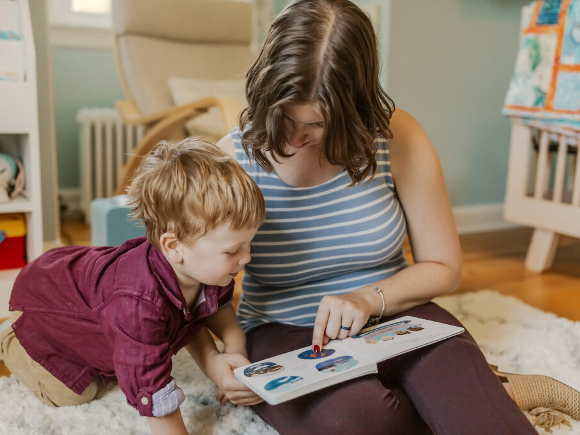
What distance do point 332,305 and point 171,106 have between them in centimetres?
160

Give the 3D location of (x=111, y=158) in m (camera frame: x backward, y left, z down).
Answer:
(-2.59, 0.82, -0.27)

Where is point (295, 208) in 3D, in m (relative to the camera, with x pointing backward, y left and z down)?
(-0.91, -0.01, -0.01)

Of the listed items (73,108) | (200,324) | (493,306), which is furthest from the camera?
(73,108)

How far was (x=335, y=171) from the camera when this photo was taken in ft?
3.00

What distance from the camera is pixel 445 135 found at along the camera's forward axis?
2292 millimetres

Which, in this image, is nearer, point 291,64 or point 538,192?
point 291,64

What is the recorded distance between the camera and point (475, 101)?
7.68 ft

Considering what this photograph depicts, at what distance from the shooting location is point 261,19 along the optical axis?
285cm

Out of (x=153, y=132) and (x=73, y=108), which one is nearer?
(x=153, y=132)

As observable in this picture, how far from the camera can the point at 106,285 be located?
0.81 m

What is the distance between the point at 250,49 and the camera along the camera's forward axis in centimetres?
256

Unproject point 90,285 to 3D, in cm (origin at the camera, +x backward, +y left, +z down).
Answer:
(-84, 30, 10)

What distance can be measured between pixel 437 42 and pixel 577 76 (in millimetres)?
752

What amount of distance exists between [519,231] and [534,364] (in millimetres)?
1423

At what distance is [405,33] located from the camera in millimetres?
2127

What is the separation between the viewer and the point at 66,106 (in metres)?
2.59

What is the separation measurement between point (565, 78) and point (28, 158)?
4.83 feet

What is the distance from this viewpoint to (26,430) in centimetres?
87

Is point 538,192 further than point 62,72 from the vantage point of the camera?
No

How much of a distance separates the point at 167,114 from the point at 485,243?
4.24ft

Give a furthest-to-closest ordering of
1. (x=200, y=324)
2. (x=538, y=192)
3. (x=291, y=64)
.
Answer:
(x=538, y=192), (x=200, y=324), (x=291, y=64)

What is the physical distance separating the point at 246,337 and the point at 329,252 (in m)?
0.22
